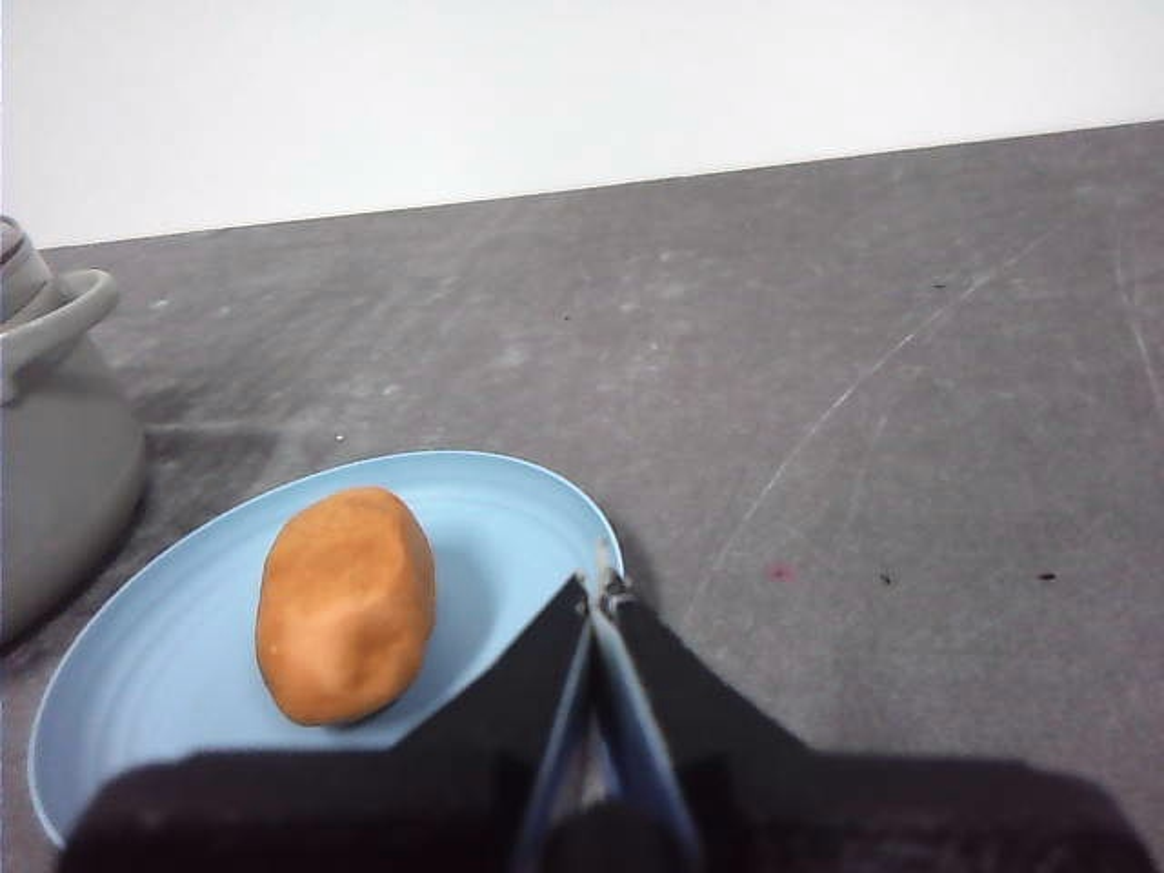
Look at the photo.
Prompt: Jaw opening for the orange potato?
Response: ~53 millimeters.

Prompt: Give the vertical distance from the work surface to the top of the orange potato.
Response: ~60 millimeters.

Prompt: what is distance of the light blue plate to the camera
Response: ~303 millimeters.

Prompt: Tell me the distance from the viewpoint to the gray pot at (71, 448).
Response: ~334 millimeters.

